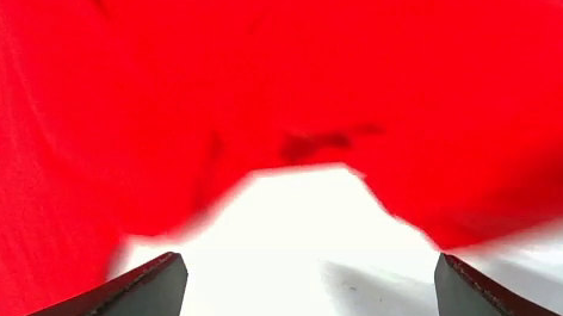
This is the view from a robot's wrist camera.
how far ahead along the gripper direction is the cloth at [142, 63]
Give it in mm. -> About 137 millimeters.
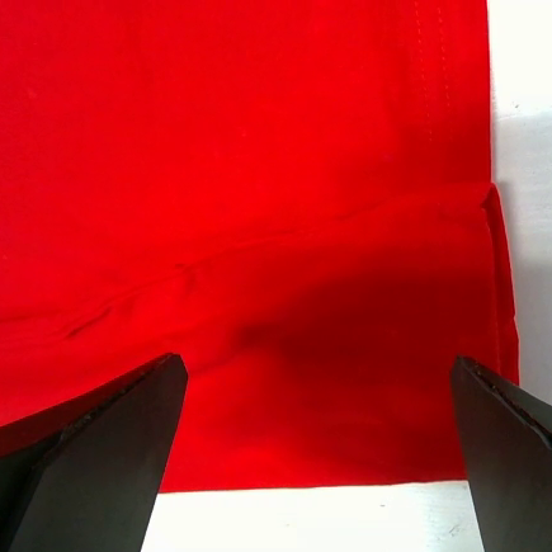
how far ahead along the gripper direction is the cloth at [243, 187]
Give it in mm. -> About 61 millimeters.
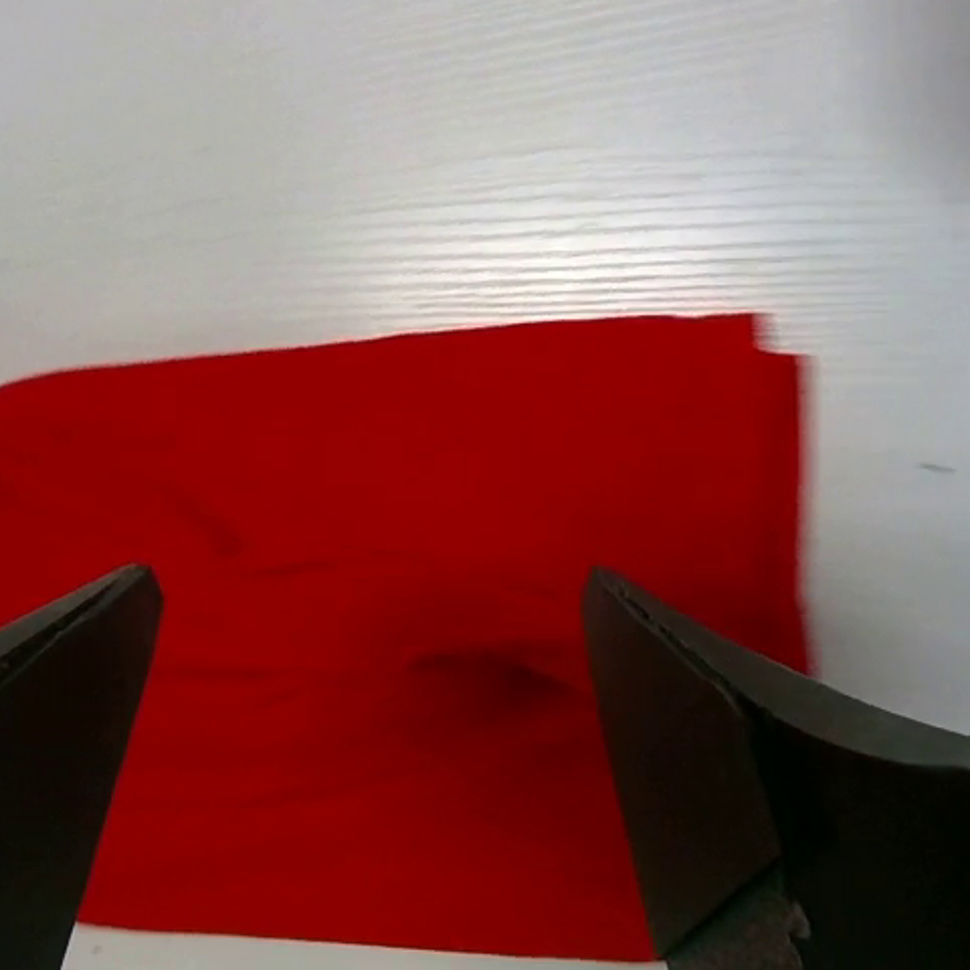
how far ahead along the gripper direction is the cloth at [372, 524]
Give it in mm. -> About 80 millimeters.
